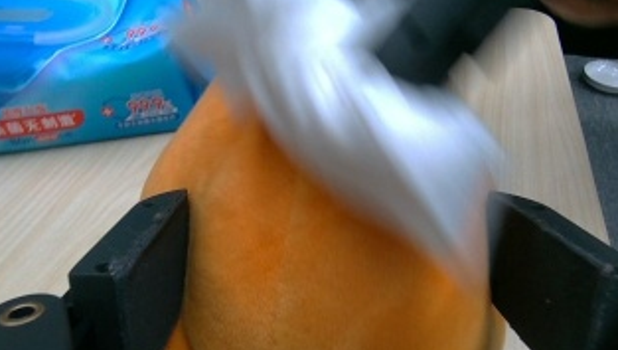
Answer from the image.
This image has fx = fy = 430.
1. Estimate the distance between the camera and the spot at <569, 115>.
28.8 cm
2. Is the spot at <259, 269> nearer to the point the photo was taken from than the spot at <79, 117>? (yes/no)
yes
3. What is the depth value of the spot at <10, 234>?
22.1 cm
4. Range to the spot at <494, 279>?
9.2 cm
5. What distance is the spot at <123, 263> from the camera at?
6.4 cm
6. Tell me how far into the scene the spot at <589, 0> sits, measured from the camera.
14.3 cm
